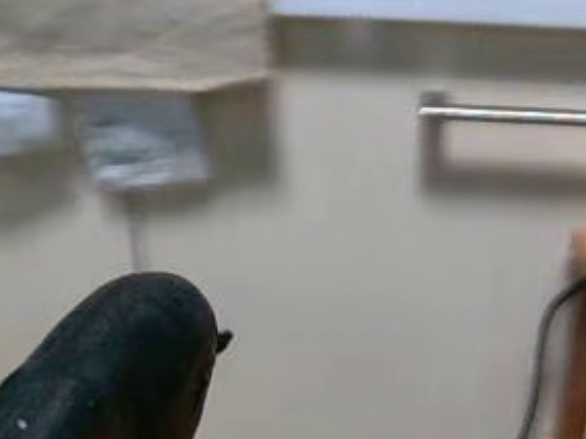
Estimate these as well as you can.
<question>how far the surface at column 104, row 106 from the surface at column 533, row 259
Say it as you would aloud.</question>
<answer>Twenty-eight centimetres.</answer>
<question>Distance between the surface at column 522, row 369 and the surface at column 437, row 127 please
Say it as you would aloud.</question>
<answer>Nineteen centimetres.</answer>
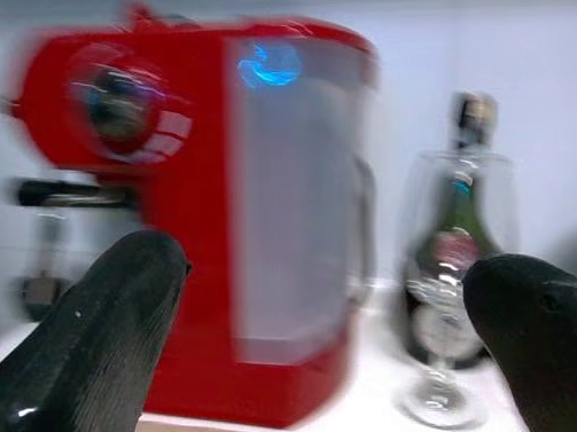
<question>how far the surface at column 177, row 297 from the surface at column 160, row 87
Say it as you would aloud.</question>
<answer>Twenty-three centimetres.</answer>
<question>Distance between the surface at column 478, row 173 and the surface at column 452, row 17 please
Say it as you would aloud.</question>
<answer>Eighteen centimetres.</answer>
